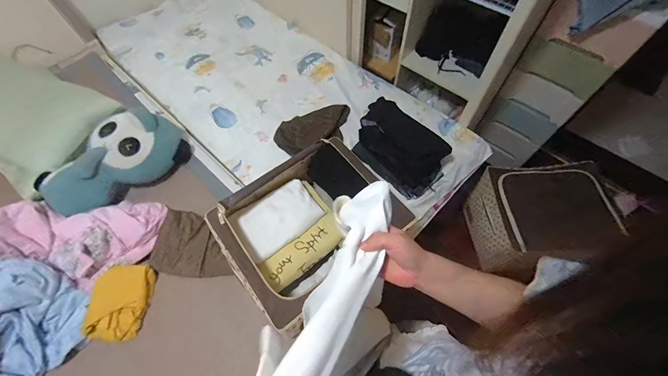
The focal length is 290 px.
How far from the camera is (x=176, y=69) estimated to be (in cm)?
156.2

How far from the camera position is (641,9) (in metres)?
0.937

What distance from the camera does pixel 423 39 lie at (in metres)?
1.472

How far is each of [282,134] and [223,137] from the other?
11.32 inches

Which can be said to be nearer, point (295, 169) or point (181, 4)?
point (295, 169)

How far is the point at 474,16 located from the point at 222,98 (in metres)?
1.150

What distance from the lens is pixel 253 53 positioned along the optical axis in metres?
1.600

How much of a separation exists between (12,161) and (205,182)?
0.754m

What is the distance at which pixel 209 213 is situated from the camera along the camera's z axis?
2.728 ft

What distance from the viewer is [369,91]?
139.4 centimetres

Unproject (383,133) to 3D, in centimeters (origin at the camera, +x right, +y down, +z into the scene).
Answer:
(20.0, -21.6, 116.5)

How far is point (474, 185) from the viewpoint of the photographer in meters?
1.502

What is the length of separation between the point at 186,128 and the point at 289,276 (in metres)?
0.933

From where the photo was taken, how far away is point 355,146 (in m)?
1.219

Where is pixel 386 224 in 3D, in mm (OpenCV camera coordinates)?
(69, 48, 381)

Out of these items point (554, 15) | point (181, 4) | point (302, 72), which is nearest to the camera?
point (554, 15)

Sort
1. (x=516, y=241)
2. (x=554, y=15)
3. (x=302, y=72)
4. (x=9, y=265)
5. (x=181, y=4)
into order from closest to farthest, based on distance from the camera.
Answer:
(x=9, y=265)
(x=554, y=15)
(x=516, y=241)
(x=302, y=72)
(x=181, y=4)

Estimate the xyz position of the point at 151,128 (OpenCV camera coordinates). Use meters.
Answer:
(-0.716, -0.235, 1.143)

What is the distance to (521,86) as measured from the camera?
126.7 cm

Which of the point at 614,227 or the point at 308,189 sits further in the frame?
the point at 614,227

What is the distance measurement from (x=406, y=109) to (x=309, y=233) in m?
0.722

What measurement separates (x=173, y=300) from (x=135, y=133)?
2.155 ft

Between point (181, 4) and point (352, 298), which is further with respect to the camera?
point (181, 4)
